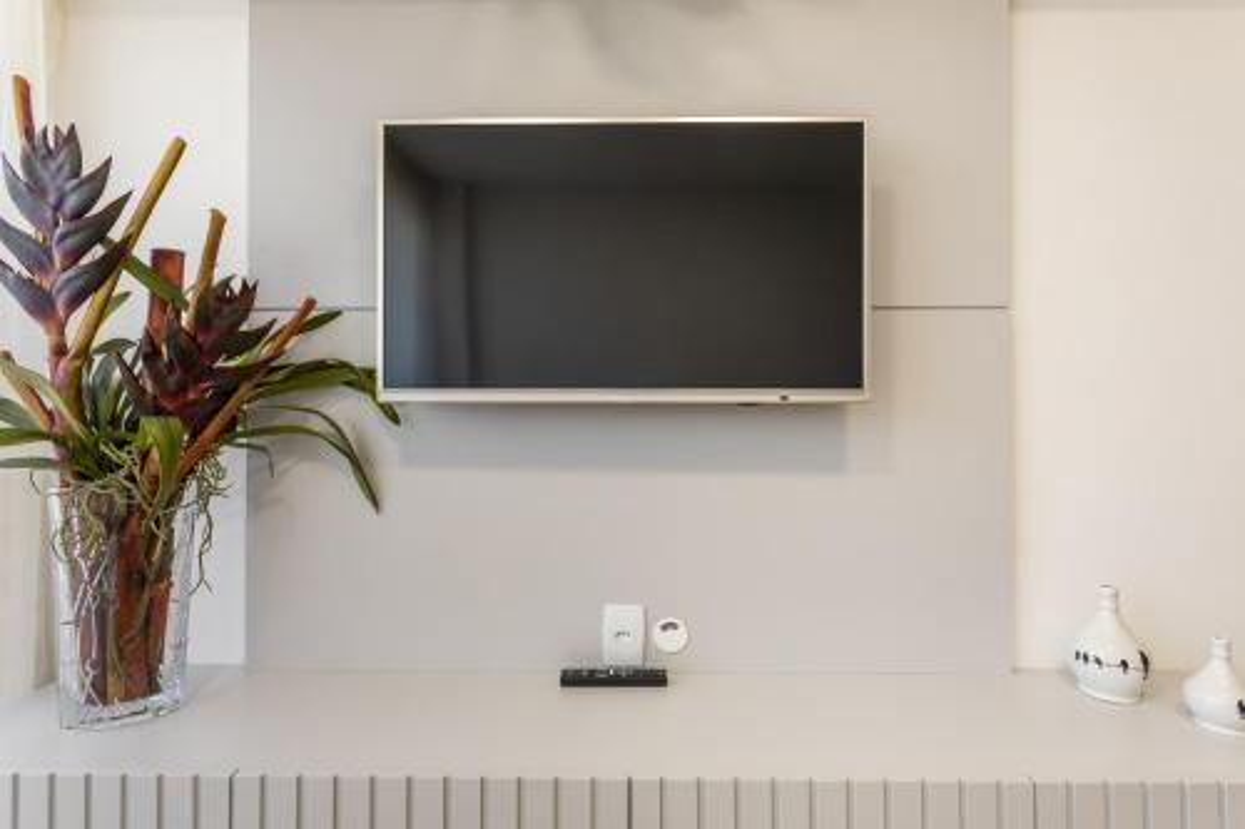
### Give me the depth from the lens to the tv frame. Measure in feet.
Around 4.6 ft.

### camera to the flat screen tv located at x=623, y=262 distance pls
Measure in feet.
Roughly 4.7 ft.

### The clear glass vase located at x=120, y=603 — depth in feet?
About 4.2 ft from the camera.

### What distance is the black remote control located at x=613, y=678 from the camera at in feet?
I'd estimate 4.6 ft.

